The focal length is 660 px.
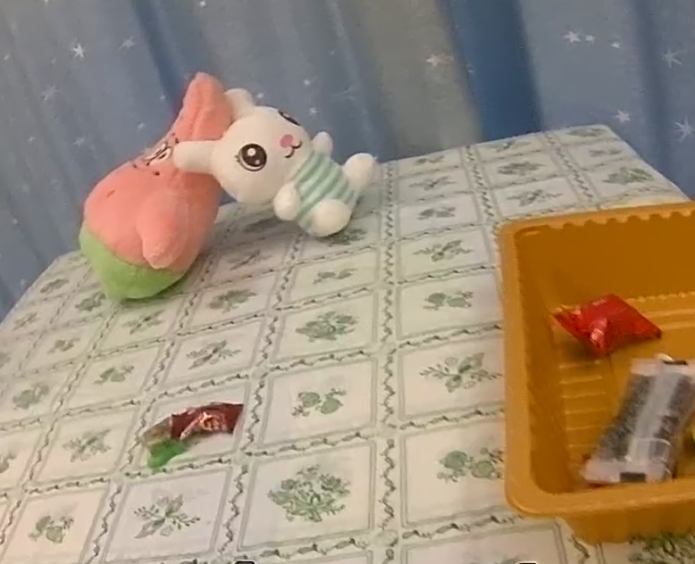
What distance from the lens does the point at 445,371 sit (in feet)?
1.479

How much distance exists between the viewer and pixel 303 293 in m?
0.599

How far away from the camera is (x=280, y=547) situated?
0.358 meters

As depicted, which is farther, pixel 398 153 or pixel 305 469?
pixel 398 153

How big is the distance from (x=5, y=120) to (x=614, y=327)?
110.8 cm

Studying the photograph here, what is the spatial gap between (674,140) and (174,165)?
0.655 meters

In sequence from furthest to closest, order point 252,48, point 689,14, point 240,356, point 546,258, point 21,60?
point 21,60, point 252,48, point 689,14, point 240,356, point 546,258

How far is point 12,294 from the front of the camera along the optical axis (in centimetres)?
138.7

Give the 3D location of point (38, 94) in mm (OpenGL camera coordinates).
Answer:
(-521, 341, -1033)

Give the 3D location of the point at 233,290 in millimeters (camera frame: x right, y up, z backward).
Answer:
(-111, -7, -651)

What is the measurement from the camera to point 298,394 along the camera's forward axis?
47.6cm

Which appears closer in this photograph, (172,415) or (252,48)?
(172,415)

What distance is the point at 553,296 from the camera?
47.7cm

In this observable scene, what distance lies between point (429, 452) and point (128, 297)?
1.339 feet

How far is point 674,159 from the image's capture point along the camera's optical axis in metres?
0.860

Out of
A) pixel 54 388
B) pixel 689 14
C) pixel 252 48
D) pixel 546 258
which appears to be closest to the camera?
pixel 546 258

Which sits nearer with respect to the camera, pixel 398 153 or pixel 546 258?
pixel 546 258

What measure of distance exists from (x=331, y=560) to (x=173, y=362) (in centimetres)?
27.6

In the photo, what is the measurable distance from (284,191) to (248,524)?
14.53 inches

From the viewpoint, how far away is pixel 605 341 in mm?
405

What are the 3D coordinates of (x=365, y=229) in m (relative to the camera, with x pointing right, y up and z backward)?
(0.018, 0.054, -0.688)

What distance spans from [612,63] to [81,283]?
0.727m

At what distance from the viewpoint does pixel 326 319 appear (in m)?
0.548
